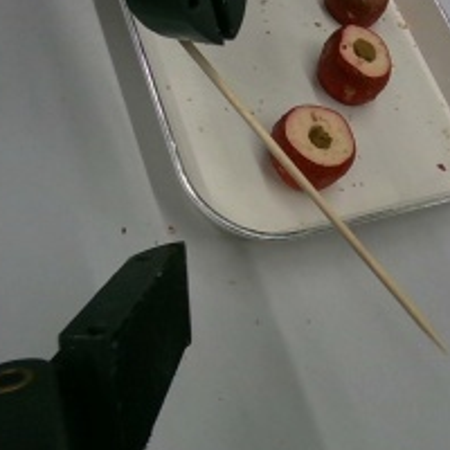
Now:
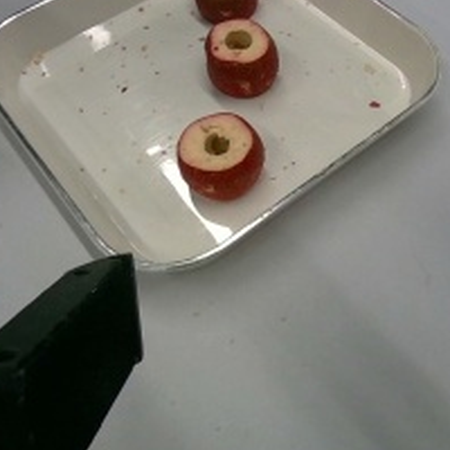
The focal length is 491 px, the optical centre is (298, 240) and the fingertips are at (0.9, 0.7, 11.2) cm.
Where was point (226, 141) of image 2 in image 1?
[328, 138]
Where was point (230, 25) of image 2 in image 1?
[361, 33]
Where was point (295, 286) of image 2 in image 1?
[329, 296]
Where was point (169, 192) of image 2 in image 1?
[245, 154]
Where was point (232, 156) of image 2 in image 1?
[332, 156]
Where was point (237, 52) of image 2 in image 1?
[360, 61]
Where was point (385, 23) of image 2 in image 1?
out of view
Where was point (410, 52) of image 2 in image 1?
out of view
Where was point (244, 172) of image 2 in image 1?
[333, 175]
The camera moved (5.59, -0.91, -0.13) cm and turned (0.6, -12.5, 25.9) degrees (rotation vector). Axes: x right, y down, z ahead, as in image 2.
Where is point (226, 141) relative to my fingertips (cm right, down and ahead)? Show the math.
Match in image 1: (328, 138)
Lens distortion: small
Without the rotation = (328, 138) rotated by (-0.6, 12.5, -25.9) degrees = (386, 113)
Parallax in x = 386 - 226 = 160 px
Pixels from centre = 386 - 298 = 88 px
Depth = (focal length * move right - pixels from centre * move ahead) / parallax = (491 * 5.59 - 88 * (-0.13)) / 160 = (2744.69 - (-11.44)) / 160 = 2756.13 / 160 = 17.2 cm
Right of the camera = (x - centre x) * depth / focal length = (226 - 298) * 17.2 / 491 = -2.5 cm
Down from the camera = (y - centre y) * depth / focal length = (141 - 240) * 17.2 / 491 = -3.5 cm
From the fingertips = (right, down, depth) - fingertips = (-2.5, -3.5, 17.2) - (0.9, 0.7, 11.2) = (-3.4, -4.2, 6.0) cm
Would closing now pinch that exact spot? no
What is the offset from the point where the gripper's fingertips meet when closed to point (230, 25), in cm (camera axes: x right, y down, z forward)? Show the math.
Match in image 1: (361, 33)
Lens distortion: small
Without the rotation = (361, 33) rotated by (-0.6, 12.5, -25.9) degrees = (369, 2)
Parallax in x = 369 - 230 = 139 px
Pixels from centre = 369 - 298 = 71 px
Depth = (focal length * move right - pixels from centre * move ahead) / parallax = (491 * 5.59 - 71 * (-0.13)) / 139 = (2744.69 - (-9.23)) / 139 = 2753.92 / 139 = 19.8 cm
Right of the camera = (x - centre x) * depth / focal length = (230 - 298) * 19.8 / 491 = -2.7 cm
Down from the camera = (y - centre y) * depth / focal length = (25 - 240) * 19.8 / 491 = -8.7 cm
From the fingertips = (right, down, depth) - fingertips = (-2.7, -8.7, 19.8) - (0.9, 0.7, 11.2) = (-3.6, -9.4, 8.6) cm
Would closing now pinch that exact spot? no
